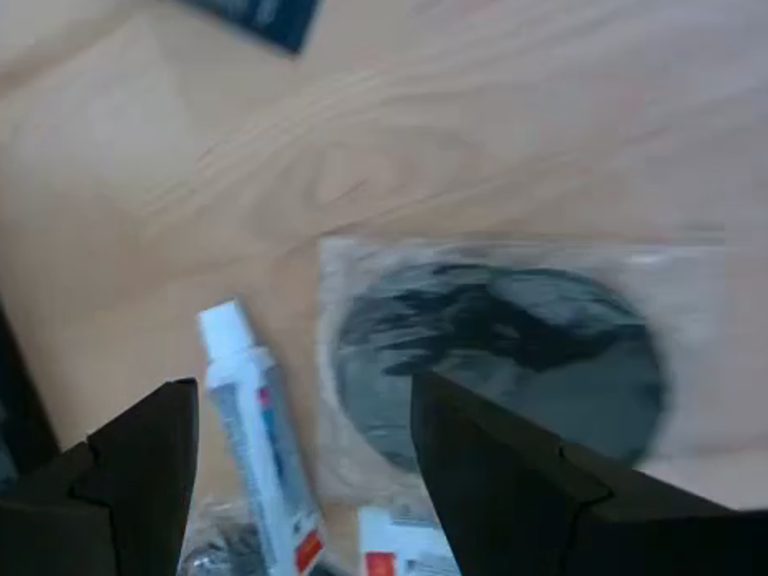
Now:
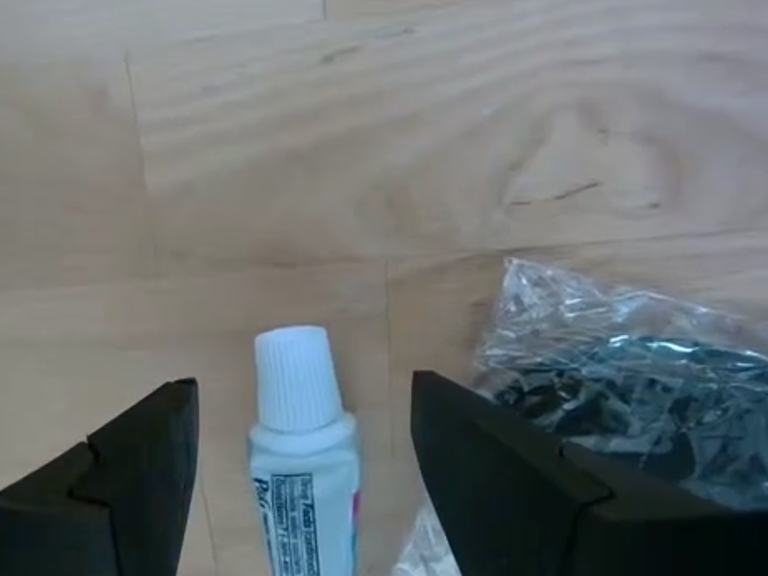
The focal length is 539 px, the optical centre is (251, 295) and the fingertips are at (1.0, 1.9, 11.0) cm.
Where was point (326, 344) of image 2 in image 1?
[238, 309]
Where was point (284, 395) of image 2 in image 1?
[215, 340]
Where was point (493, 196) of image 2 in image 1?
[308, 204]
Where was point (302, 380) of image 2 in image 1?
[225, 330]
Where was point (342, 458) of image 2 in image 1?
[249, 368]
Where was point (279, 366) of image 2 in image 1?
[212, 326]
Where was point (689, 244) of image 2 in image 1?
[428, 204]
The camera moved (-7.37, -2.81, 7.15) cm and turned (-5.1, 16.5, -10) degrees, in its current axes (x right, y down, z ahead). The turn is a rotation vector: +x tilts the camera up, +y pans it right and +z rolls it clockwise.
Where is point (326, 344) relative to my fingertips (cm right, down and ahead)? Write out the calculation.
Match in image 1: (238, 309)
Lens distortion: small
With the camera's turn undone = (238, 309) rotated by (5.1, -16.5, 10) degrees = (80, 244)
Parallax in x = 80 - 326 = -246 px
Pixels from centre = 80 - 251 = -171 px
Depth = (focal length * move right - pixels from centre * move ahead) / parallax = (539 * (-7.37) - (-171) * 7.15) / (-246) = (-3972.43 - (-1222.65)) / (-246) = -2749.78 / (-246) = 11.2 cm
Right of the camera = (x - centre x) * depth / focal length = (326 - 251) * 11.2 / 539 = 1.6 cm
Down from the camera = (y - centre y) * depth / focal length = (344 - 295) * 11.2 / 539 = 1.0 cm
From the fingertips = (right, down, depth) - fingertips = (1.6, 1.0, 11.2) - (1.0, 1.9, 11.0) = (0.6, -0.9, 0.2) cm
Would the fingertips close on that exact spot? maybe
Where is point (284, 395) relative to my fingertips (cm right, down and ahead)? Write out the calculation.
Match in image 1: (215, 340)
Lens distortion: small
With the camera's turn undone = (215, 340) rotated by (5.1, -16.5, 10) degrees = (49, 272)
Parallax in x = 49 - 284 = -235 px
Pixels from centre = 49 - 251 = -202 px
Depth = (focal length * move right - pixels from centre * move ahead) / parallax = (539 * (-7.37) - (-202) * 7.15) / (-235) = (-3972.43 - (-1444.3)) / (-235) = -2528.13 / (-235) = 10.8 cm
Right of the camera = (x - centre x) * depth / focal length = (284 - 251) * 10.8 / 539 = 0.7 cm
Down from the camera = (y - centre y) * depth / focal length = (395 - 295) * 10.8 / 539 = 2.0 cm
From the fingertips = (right, down, depth) - fingertips = (0.7, 2.0, 10.8) - (1.0, 1.9, 11.0) = (-0.3, 0.1, -0.2) cm
Would the fingertips close on that exact spot? yes
